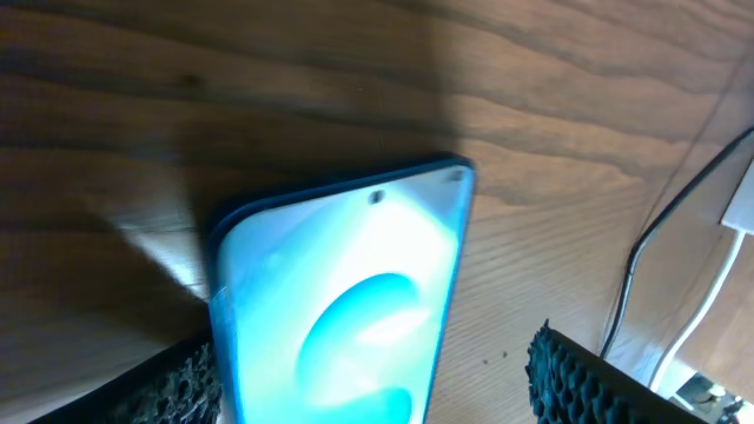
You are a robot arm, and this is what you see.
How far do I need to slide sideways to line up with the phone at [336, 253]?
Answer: Left: 0.009 m
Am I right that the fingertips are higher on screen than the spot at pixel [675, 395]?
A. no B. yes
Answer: B
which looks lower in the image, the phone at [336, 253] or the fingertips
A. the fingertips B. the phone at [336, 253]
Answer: A
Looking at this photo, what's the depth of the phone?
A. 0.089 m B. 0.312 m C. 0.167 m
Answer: A
